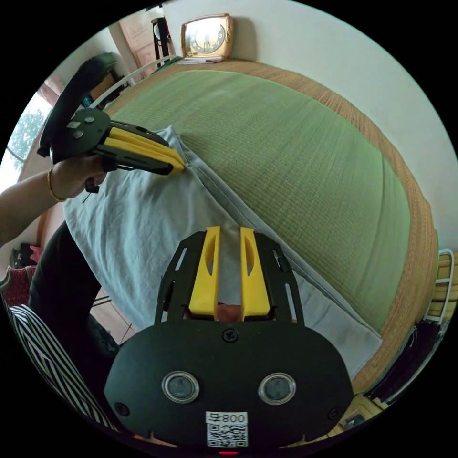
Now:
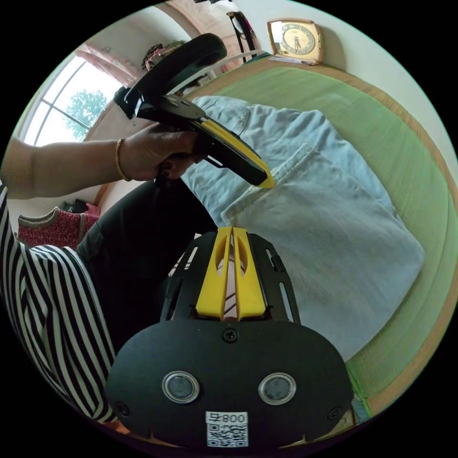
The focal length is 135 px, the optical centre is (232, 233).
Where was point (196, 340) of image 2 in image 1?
on the gripper
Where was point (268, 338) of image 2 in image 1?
on the gripper
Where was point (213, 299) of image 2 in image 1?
moved
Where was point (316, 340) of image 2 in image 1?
on the gripper
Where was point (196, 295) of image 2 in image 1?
on the gripper
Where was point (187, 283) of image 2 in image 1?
on the gripper
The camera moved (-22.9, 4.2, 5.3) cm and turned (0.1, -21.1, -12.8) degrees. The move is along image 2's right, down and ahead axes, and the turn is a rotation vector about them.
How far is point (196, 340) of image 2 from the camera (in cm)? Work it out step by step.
In image 1: it moves with the camera, so can't triangulate
Depth by eye ≈ 4.2 cm
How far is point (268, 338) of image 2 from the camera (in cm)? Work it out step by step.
In image 1: it moves with the camera, so can't triangulate
Depth by eye ≈ 4.4 cm
